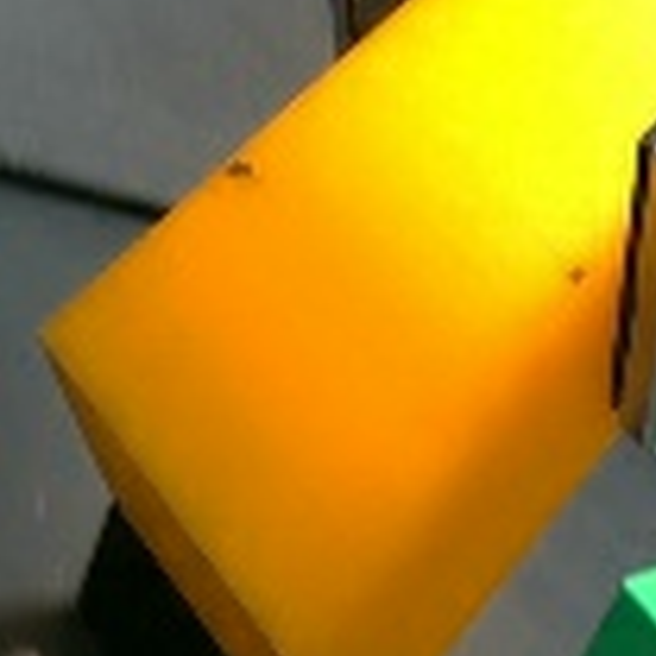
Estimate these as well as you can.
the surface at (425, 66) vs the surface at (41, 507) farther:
the surface at (41, 507)
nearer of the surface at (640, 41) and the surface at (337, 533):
the surface at (337, 533)
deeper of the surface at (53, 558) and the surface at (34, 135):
the surface at (34, 135)
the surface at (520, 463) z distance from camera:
0.11 metres
